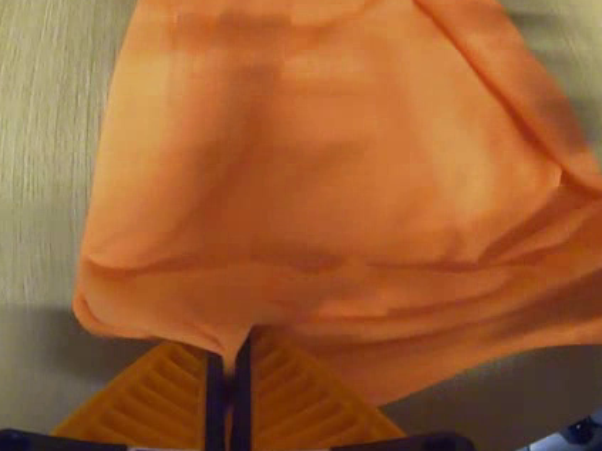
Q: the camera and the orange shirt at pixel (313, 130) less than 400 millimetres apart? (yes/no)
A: yes
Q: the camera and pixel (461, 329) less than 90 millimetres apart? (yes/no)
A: no
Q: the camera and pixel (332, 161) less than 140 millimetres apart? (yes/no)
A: no
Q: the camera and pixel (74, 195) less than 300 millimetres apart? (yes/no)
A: yes
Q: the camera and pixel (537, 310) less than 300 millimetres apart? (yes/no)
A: yes
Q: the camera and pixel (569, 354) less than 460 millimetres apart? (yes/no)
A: yes
